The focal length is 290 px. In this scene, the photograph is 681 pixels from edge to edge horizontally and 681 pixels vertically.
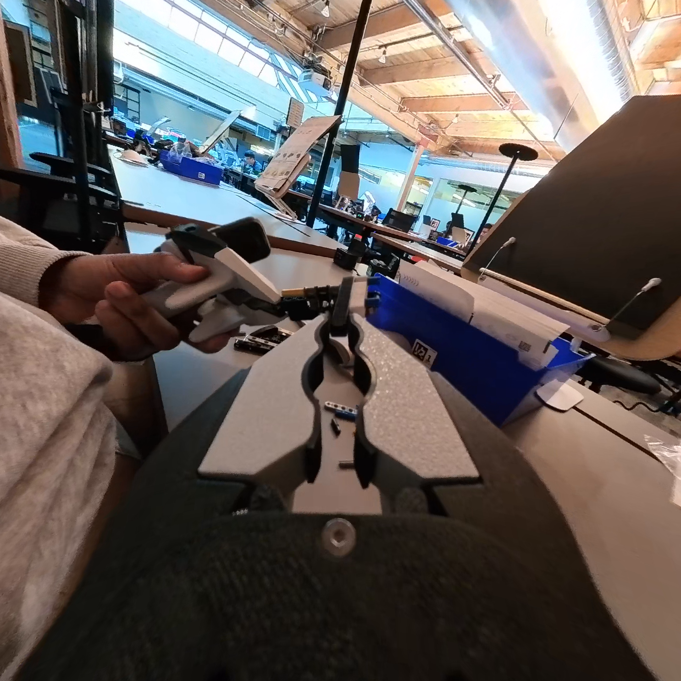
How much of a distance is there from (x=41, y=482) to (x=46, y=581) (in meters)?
0.038

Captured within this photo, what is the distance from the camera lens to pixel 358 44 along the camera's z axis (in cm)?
142.8

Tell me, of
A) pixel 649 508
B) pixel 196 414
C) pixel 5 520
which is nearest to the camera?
pixel 196 414

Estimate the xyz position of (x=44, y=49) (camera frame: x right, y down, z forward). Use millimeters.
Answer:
(-3061, -3009, 2951)

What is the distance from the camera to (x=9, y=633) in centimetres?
9.7

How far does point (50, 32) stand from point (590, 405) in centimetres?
160.2

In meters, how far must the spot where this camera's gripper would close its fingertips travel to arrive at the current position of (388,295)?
0.317

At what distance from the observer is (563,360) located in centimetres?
45.5

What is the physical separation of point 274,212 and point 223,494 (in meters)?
1.583

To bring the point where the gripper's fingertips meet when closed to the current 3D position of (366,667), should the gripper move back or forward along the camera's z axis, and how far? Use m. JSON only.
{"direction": "back", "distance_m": 0.115}

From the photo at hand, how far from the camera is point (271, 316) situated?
20.3 centimetres

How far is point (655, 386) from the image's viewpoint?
1758 millimetres

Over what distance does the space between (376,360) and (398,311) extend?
35.8cm

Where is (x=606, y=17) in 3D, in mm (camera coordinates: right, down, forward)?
(2088, -2540, 2244)

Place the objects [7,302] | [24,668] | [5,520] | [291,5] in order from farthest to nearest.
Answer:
1. [291,5]
2. [7,302]
3. [5,520]
4. [24,668]

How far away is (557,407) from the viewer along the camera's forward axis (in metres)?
0.460

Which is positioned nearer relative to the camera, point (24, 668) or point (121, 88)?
point (24, 668)

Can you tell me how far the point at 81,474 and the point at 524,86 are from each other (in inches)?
179.80

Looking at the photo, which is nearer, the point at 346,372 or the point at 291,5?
the point at 346,372

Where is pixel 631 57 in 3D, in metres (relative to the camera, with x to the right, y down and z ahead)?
(2.970, -2.883, 2.916)

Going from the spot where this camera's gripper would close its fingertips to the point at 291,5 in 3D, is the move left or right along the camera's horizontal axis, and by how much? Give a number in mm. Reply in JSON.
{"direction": "left", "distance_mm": 782}

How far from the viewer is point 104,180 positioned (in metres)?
1.164

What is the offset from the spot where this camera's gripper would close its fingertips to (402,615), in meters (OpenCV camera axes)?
(0.009, 0.054, -0.111)

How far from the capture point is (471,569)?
4.6cm

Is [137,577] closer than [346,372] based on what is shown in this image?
Yes

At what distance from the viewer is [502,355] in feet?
1.068

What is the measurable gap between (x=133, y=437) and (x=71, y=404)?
89mm
